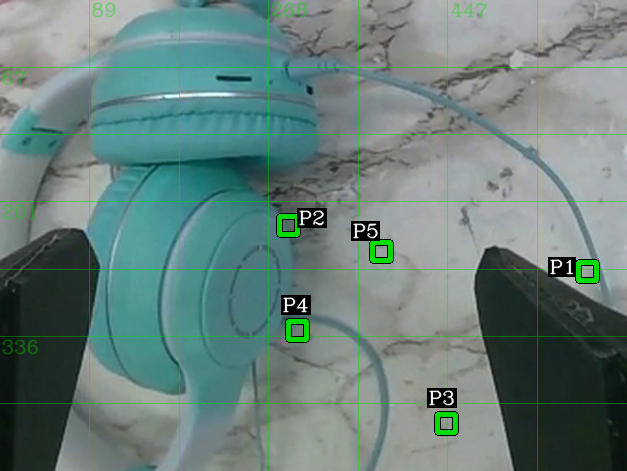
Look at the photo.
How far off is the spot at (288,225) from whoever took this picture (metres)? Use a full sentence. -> Along the camera's viewing axis, the spot at (288,225) is 0.309 m out.
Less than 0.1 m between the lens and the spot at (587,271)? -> no
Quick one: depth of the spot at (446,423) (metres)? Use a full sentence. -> The spot at (446,423) sits 0.295 m from the camera.
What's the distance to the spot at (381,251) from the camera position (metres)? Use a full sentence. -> The distance from the camera to the spot at (381,251) is 0.299 m.
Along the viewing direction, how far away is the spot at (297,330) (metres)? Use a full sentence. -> The spot at (297,330) has a depth from the camera of 0.309 m.
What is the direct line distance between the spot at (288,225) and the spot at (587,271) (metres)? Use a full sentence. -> The Euclidean distance from the spot at (288,225) to the spot at (587,271) measures 0.120 m.
